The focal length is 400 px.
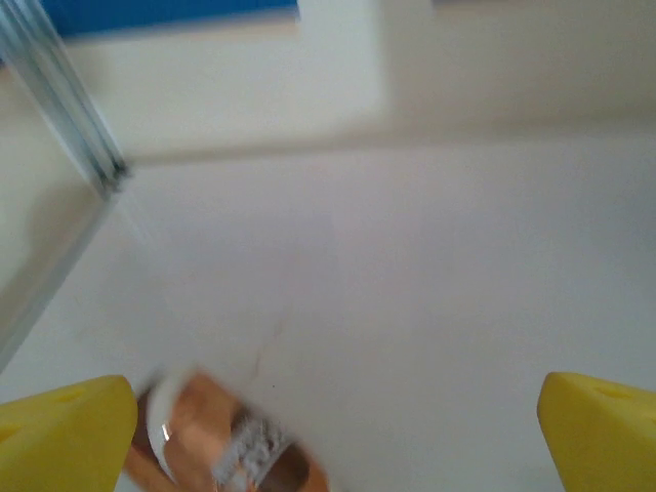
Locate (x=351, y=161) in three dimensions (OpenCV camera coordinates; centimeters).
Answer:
(2.4, -8.9, 43.0)

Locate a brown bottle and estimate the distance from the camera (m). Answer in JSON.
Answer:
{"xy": [221, 451], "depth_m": 0.175}

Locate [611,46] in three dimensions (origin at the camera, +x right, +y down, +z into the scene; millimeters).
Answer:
(273, -192, 385)

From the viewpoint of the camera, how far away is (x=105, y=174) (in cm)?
49.4

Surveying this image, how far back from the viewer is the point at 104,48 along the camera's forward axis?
1.370 ft

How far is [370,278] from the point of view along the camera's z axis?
31.1 cm

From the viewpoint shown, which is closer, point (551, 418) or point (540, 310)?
point (551, 418)

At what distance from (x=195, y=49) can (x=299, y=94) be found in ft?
0.38

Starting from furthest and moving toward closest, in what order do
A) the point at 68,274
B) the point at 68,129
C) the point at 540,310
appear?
the point at 68,129, the point at 68,274, the point at 540,310

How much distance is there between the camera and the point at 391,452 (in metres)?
0.22

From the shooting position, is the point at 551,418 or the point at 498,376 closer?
the point at 551,418

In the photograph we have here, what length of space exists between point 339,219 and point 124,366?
20.6 centimetres

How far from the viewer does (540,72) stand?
408 mm

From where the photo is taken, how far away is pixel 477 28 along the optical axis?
384mm

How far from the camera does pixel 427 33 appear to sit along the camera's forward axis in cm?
39.0

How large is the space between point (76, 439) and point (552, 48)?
0.47 m

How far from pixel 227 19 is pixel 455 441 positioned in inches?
16.05

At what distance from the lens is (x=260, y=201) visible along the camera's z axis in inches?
15.75
